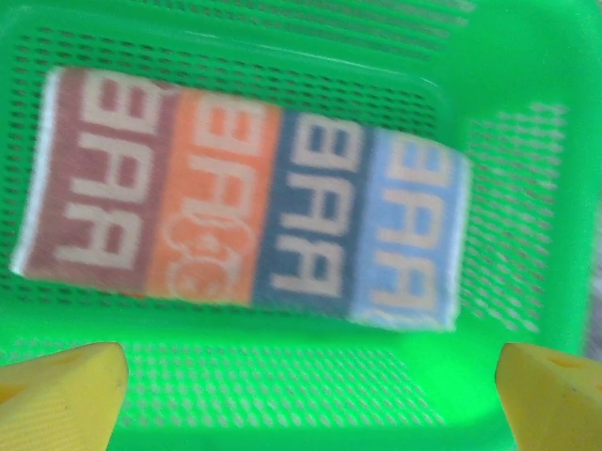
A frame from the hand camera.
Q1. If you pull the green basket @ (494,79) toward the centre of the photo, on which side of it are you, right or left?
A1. left

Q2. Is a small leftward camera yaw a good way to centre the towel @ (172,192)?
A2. yes

